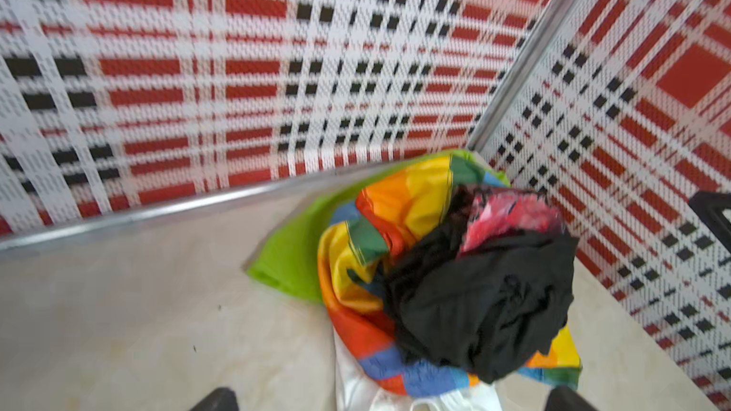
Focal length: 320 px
- Someone directly in front of the camera, looking back at it, wants to face the black garment at (478, 310). Should they turn right or left?
- Left.
- To tow the black garment at (478, 310) further from the centre of the photo, which side of it should the rope be tied to, left or right?
- Right.
